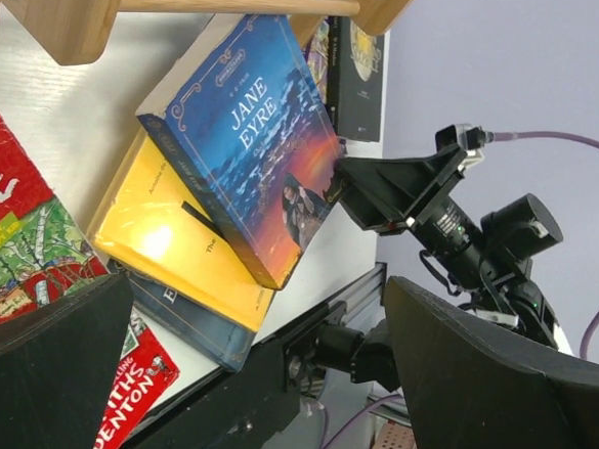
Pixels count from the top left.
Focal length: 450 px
- nearest to cam (the spot at pixel (x=98, y=396)|the spot at pixel (x=517, y=41)): the spot at pixel (x=98, y=396)
- distance from the spot at pixel (x=98, y=396) to the spot at pixel (x=9, y=82): 20.9 cm
- estimated 3D distance, the spot at pixel (x=517, y=41) to the spot at pixel (x=333, y=252): 45.1 cm
- camera depth of the spot at pixel (x=454, y=405): 9.4 cm
